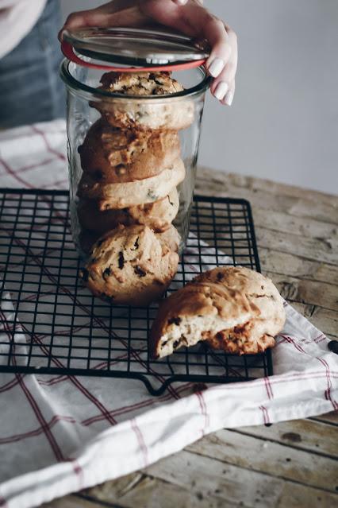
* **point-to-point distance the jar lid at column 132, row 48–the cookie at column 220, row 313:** 19.1cm
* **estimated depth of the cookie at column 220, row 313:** 57.9cm
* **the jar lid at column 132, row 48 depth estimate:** 59.4cm
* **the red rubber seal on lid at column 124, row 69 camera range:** 58.3cm
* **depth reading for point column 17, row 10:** 58.4cm
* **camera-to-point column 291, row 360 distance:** 61.7cm
